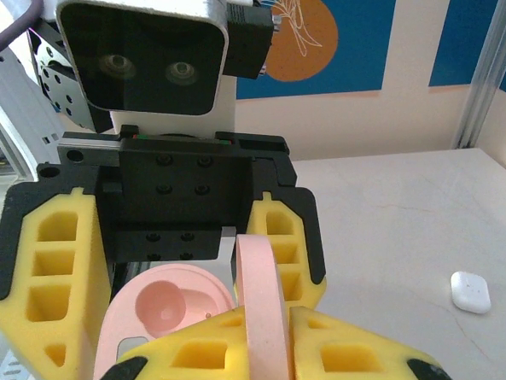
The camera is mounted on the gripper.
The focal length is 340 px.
On the image's horizontal axis, does the lid fall left or right of the white case at (471, 291)?

left

Is the lid closer to the camera or farther from it than the white case at (471, 291)?

closer

